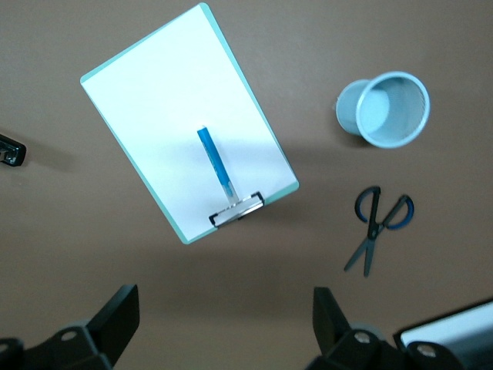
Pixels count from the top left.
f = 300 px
If the robot kept only the right half of the image, would the scissors still be visible? Format: JSON
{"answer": "yes"}
If a conveyor moved the cup sideways until it reached the gripper, would it carry the cup right or left in the camera image? Format: JSON
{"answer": "left"}
Should a centred tool travel towards or away from the left side of the frame to grab the scissors? Format: JSON
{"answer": "away from"}
A curtain is raised over the photo from its bottom edge. Which of the cup or the scissors gets covered first? Format: JSON
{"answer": "the scissors"}
Would you disagree or agree with calling it a mistake to say the cup is right of the gripper from the camera's view? Format: JSON
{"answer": "disagree"}
If a horizontal line sweeps up the photo from its bottom edge, which would it touch first, the scissors or the cup? Format: JSON
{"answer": "the scissors"}
